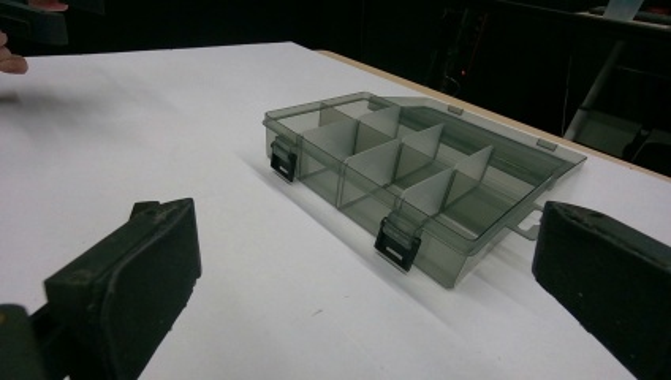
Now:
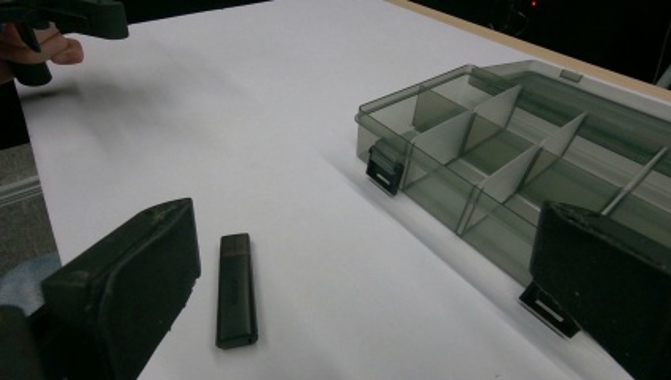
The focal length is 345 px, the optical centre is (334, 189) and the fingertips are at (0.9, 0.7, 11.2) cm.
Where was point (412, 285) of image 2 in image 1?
[293, 241]
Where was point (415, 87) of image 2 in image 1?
[317, 104]
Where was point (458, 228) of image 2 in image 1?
[336, 202]
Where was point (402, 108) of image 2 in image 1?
[307, 119]
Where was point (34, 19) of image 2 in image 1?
out of view
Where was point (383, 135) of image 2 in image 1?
[283, 132]
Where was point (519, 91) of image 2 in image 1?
[399, 111]
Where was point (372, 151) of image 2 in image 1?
[273, 145]
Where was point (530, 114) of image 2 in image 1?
[410, 129]
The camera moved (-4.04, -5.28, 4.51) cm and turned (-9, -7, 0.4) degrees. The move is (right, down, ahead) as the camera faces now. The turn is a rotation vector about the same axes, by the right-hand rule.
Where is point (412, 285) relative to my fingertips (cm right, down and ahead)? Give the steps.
Same point in image 1: (293, 241)
Lens distortion: small
Without the rotation = (293, 241) rotated by (9, 7, -0.4) degrees = (336, 186)
Shift in y = 186 - 285 = -99 px
Pixels from centre = 186 - 189 = -3 px
Depth = (focal length * move down - pixels from centre * move ahead) / shift = (345 * (-5.28) - (-3) * 4.51) / (-99) = (-1821.6 - (-13.53)) / (-99) = -1808.07 / (-99) = 18.3 cm
Right of the camera = (x - centre x) * depth / focal length = (412 - 334) * 18.3 / 345 = 4.1 cm
Down from the camera = (y - centre y) * depth / focal length = (285 - 189) * 18.3 / 345 = 5.1 cm
From the fingertips = (right, down, depth) - fingertips = (4.1, 5.1, 18.3) - (0.9, 0.7, 11.2) = (3.2, 4.4, 7.1) cm
Between the fingers? no
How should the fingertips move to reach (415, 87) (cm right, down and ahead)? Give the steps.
Same point in image 1: (317, 104)
Lens distortion: small
Without the rotation = (317, 104) rotated by (9, 7, -0.4) degrees = (359, 43)
Shift in x = 359 - 415 = -56 px
Pixels from centre = 359 - 334 = 25 px
Depth = (focal length * move right - pixels from centre * move ahead) / shift = (345 * (-4.04) - 25 * 4.51) / (-56) = (-1393.8 - 112.75) / (-56) = -1506.55 / (-56) = 26.9 cm
Right of the camera = (x - centre x) * depth / focal length = (415 - 334) * 26.9 / 345 = 6.3 cm
Down from the camera = (y - centre y) * depth / focal length = (87 - 189) * 26.9 / 345 = -8.0 cm
From the fingertips = (right, down, depth) - fingertips = (6.3, -8.0, 26.9) - (0.9, 0.7, 11.2) = (5.4, -8.7, 15.7) cm
Between the fingers? no
